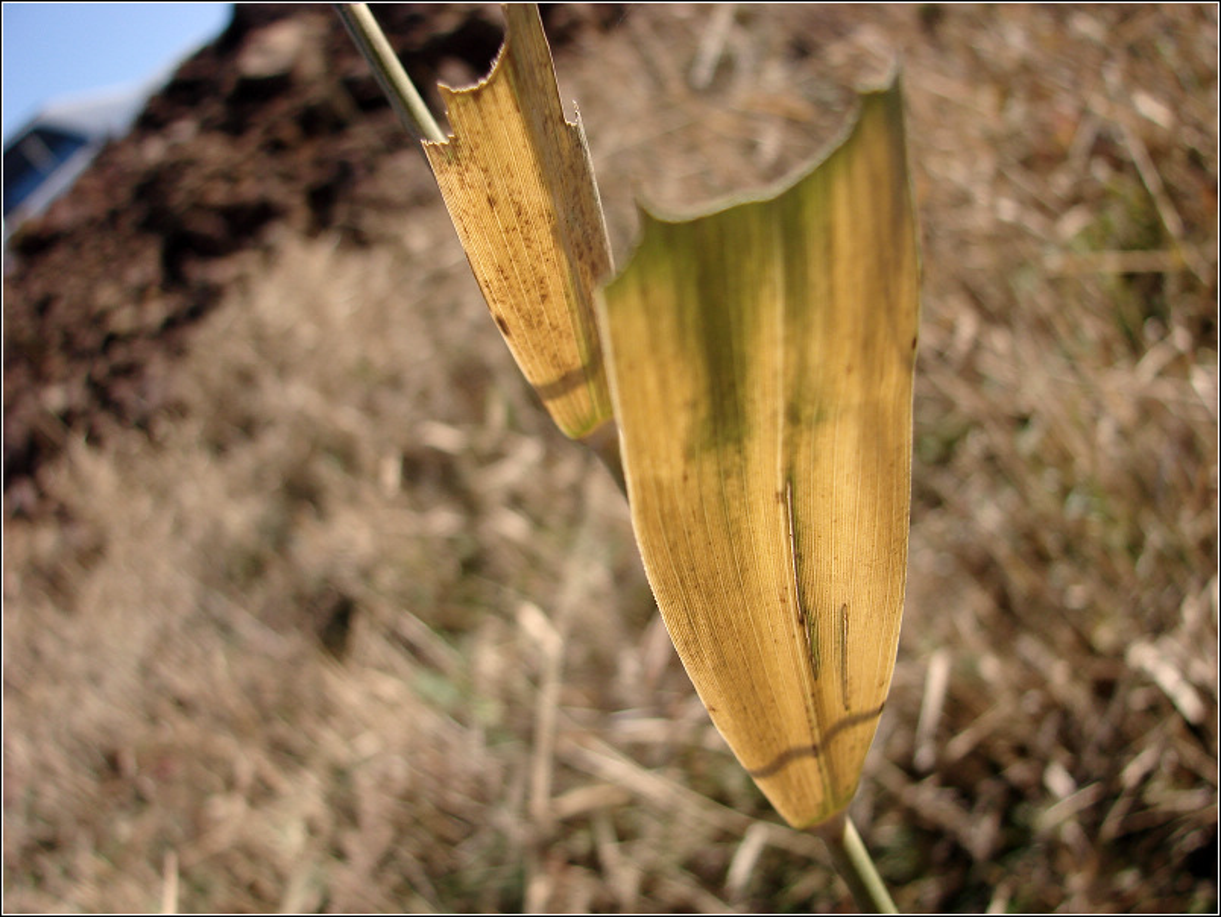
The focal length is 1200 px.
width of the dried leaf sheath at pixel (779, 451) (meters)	0.02
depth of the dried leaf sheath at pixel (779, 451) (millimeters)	103
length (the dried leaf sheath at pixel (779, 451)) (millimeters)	60
